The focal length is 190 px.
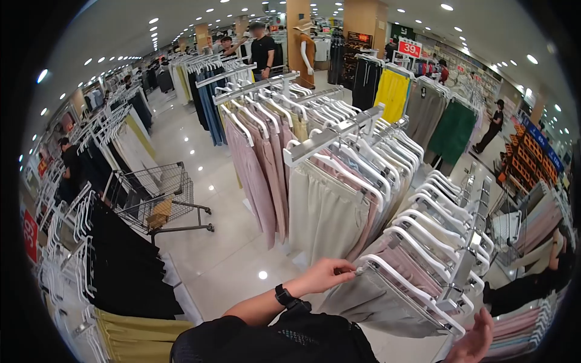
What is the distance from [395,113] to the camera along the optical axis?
1.732 meters

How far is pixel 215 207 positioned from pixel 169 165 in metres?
0.717

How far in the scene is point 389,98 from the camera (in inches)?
65.00

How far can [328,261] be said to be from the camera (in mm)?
422

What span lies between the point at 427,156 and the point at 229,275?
2511 mm

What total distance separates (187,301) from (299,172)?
1.541 meters

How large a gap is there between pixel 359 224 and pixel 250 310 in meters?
0.408

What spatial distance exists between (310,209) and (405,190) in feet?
1.650

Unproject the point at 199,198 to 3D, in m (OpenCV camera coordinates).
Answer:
(-1.206, 0.143, 1.931)

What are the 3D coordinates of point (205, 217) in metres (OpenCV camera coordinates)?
(-1.027, 0.334, 1.750)

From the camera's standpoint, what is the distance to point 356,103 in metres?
2.099

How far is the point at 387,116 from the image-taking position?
180.1 centimetres

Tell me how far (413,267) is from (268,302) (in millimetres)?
373

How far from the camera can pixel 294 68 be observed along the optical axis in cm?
255.1

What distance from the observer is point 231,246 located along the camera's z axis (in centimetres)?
169.2

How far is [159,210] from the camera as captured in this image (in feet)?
3.697

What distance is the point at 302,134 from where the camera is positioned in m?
0.793

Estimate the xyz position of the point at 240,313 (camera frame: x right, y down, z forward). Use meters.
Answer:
(-0.149, 0.305, 0.348)
